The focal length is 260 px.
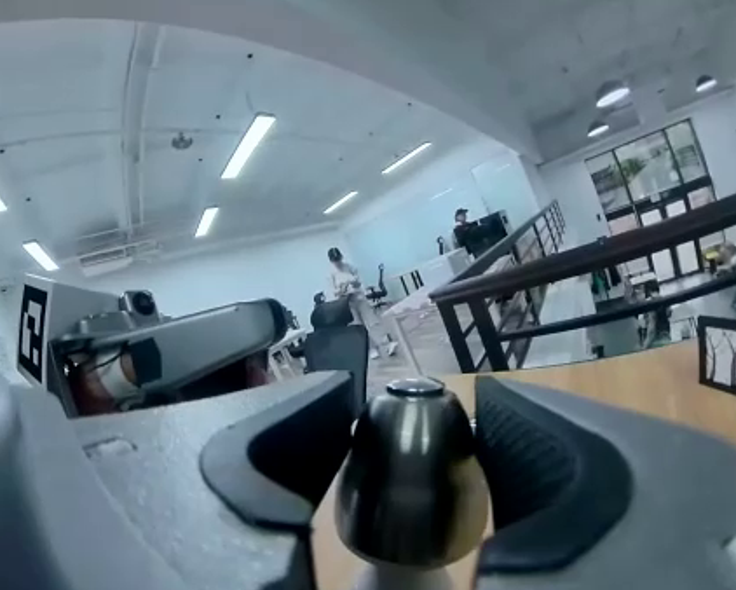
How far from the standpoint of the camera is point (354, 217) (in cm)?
643.4

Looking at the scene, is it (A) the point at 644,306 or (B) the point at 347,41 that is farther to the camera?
(B) the point at 347,41

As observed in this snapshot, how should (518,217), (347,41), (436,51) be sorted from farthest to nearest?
(518,217) → (436,51) → (347,41)

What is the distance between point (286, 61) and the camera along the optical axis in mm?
2167

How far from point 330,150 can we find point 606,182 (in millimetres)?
6524

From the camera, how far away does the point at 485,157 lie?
4.23 m

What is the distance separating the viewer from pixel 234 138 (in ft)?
10.51

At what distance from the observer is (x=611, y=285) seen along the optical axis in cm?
511.8

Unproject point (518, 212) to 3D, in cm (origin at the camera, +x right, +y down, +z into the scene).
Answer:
(271.9, -144.4, 409.5)

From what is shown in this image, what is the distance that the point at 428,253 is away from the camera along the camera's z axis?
5503 millimetres

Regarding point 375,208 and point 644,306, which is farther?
point 375,208

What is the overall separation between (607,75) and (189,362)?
715.1cm

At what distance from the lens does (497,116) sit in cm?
230.8

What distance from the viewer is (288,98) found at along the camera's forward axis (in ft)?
9.19

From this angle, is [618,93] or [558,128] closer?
[618,93]

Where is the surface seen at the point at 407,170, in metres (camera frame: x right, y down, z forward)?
(0.816, -2.746, 5.345)

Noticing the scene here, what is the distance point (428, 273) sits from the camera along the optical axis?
7.914 ft

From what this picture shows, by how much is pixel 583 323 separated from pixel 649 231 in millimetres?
358

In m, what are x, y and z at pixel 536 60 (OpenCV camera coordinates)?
(2.560, -3.653, 2.574)

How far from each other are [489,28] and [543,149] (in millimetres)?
3746

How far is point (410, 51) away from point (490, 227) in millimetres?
2663

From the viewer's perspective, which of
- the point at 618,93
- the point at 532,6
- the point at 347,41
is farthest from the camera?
the point at 618,93

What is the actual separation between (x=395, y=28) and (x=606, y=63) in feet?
17.59
